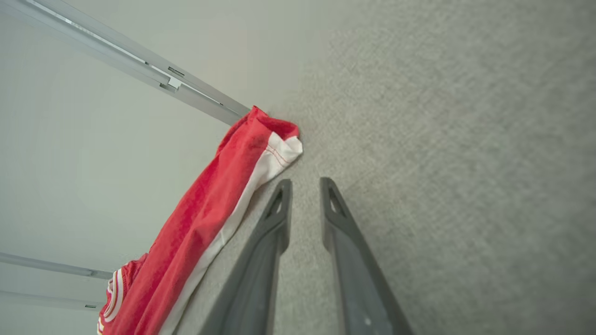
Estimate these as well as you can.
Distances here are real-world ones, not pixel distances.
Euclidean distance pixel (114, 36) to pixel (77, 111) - 8.5 in.
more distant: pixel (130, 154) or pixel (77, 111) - Pixel (130, 154).
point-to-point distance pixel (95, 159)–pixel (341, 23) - 29.1 in.
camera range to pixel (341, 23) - 6.4 in.
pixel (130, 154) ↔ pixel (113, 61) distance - 9.9 in.
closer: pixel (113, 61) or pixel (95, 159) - Pixel (113, 61).
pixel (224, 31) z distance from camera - 19.8 in.
